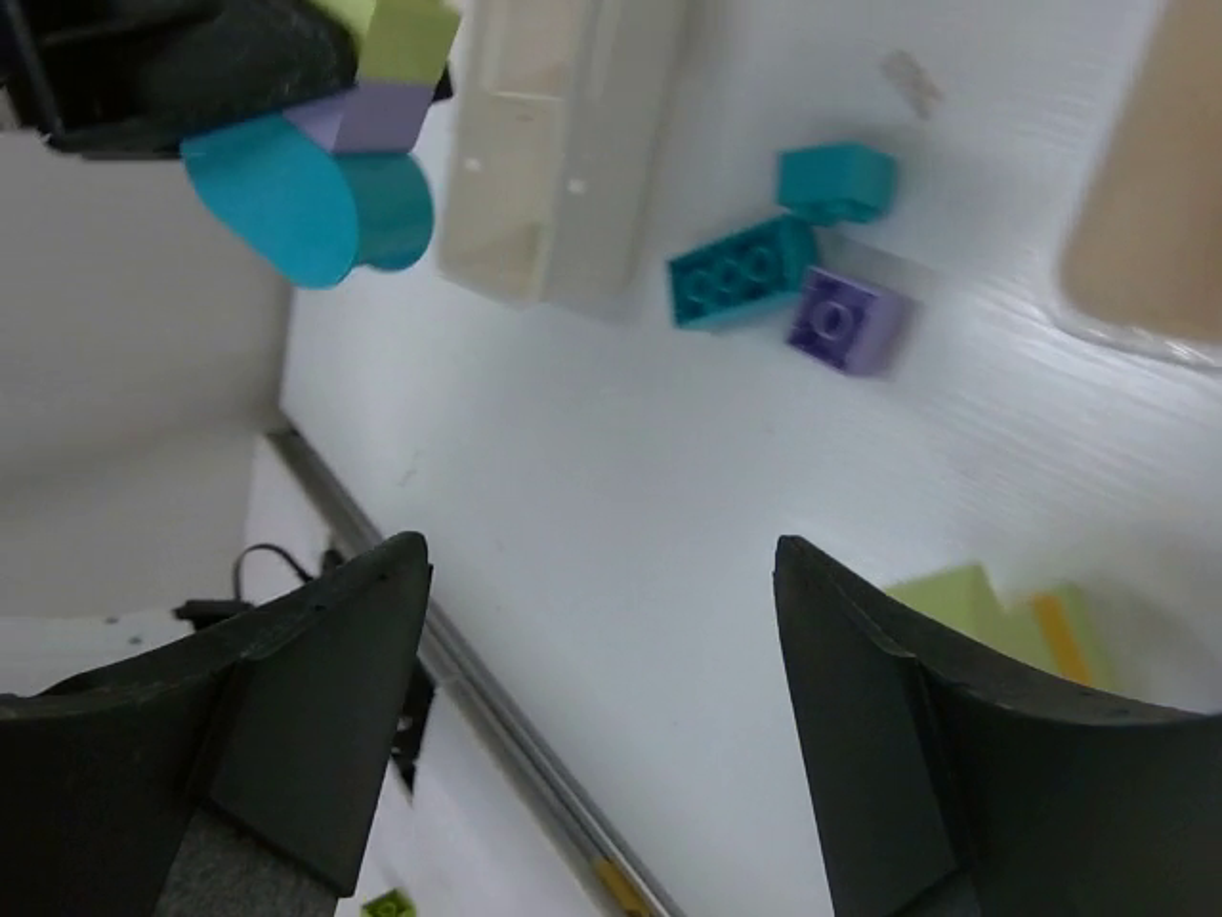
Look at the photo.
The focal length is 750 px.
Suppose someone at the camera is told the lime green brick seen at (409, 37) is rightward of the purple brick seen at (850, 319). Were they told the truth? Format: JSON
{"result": "no"}
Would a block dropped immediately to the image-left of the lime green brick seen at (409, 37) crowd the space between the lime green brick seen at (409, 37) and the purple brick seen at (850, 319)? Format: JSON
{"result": "no"}
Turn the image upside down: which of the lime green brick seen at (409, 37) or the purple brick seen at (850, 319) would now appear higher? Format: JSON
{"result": "the purple brick"}
